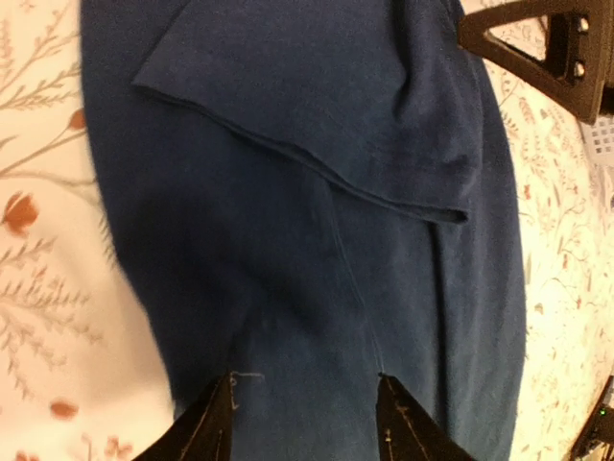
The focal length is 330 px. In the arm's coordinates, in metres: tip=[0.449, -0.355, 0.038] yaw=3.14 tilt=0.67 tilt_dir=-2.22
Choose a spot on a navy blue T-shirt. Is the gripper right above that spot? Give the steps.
Navy blue T-shirt: pixel (303, 162)
Spot straight below the gripper: (272, 363)
Offset right in the picture ≈ 0.010 m
Offset up in the picture ≈ 0.078 m
Picture right, in the arm's axes = (cos(yaw), sin(yaw)) = (cos(3.14), sin(3.14)) = (-1.000, 0.002)
Picture up, in the arm's axes = (-sin(yaw), cos(yaw)) = (-0.002, -1.000)
Move = offset right × picture right + offset up × picture up = 0.010 × (-1.000, 0.002) + 0.078 × (-0.002, -1.000) = (-0.010, -0.078) m
New position = tip + move = (0.449, -0.355) + (-0.010, -0.078) = (0.439, -0.433) m
Length of the move = √((-0.010)² + (-0.078)²) = 0.079 m
Lined up (within 0.02 m)? 0.079 ≥ 0.02, so no
